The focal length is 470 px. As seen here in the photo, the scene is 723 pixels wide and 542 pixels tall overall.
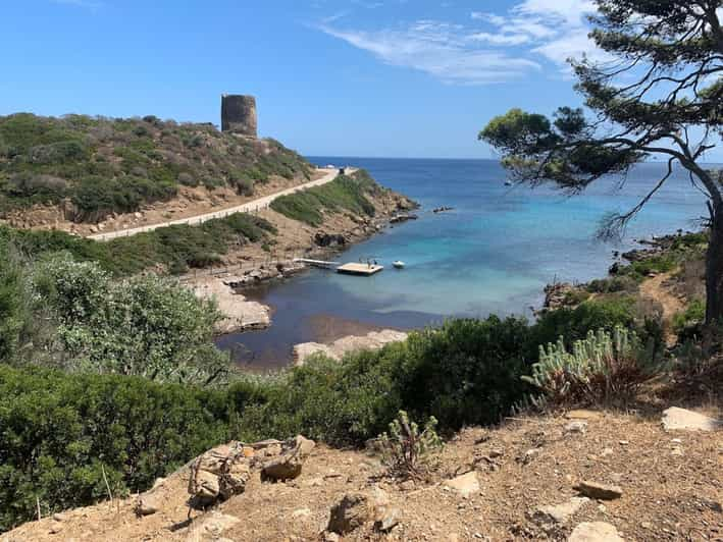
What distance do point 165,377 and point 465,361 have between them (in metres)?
6.59

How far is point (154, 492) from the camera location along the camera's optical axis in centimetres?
497

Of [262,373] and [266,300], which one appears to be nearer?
[262,373]

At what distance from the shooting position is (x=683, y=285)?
21750 mm

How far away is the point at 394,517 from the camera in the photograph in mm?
3496

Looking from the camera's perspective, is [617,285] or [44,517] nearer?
[44,517]

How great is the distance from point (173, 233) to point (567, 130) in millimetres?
31175

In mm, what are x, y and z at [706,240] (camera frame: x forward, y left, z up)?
(28672, -21133, 1844)

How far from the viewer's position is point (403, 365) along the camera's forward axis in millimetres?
7879

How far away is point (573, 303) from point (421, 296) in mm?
9526

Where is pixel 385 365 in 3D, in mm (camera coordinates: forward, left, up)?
(8344, -437, -1683)

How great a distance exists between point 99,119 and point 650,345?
65.6 meters

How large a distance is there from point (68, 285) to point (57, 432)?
7.82 m

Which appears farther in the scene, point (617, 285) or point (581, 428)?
point (617, 285)

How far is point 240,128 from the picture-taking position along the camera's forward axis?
7519 centimetres

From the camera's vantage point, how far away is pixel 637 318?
438 inches

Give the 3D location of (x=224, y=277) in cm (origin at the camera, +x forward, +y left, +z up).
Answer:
(3350, 979, -47)

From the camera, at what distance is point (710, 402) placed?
5.35m

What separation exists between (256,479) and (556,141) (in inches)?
365

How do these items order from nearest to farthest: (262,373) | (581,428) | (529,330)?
1. (581,428)
2. (529,330)
3. (262,373)

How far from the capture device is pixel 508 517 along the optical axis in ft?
11.4

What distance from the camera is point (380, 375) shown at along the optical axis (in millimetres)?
8094

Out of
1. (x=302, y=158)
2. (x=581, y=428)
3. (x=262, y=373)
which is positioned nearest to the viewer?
(x=581, y=428)
